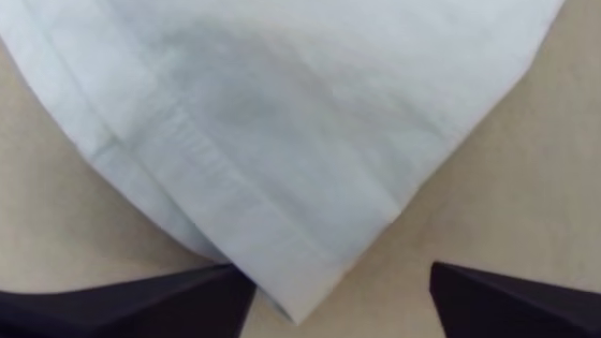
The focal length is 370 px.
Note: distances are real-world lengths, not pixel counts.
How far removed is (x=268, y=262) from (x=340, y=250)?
0.90 inches

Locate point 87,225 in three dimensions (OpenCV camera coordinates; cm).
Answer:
(-7.2, 1.8, 10.8)

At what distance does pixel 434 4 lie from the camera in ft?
0.385

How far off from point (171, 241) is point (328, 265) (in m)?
0.051

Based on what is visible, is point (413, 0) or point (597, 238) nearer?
point (413, 0)

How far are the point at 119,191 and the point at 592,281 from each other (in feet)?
0.739

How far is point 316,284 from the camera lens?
0.376 ft

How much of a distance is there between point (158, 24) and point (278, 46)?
0.039m

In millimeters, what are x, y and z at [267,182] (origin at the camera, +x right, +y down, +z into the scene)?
(-10, 4, 110)

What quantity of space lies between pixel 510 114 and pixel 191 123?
0.117m

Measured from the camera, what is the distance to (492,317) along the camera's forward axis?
0.068 metres

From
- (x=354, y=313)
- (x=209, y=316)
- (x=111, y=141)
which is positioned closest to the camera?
(x=209, y=316)

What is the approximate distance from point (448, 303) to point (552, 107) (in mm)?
103

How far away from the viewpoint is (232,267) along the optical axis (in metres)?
0.102

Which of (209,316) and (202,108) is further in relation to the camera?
(202,108)

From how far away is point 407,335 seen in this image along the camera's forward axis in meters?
0.130

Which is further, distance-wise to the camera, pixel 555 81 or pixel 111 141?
pixel 555 81

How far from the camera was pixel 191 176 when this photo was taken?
0.350ft

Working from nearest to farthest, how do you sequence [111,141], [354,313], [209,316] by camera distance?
[209,316], [111,141], [354,313]

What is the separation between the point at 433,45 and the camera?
0.116m

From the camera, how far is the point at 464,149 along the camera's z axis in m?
0.126

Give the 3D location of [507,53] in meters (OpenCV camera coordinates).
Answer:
(0.080, -0.047, 0.124)

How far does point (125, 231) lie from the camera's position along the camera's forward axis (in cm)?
11.1
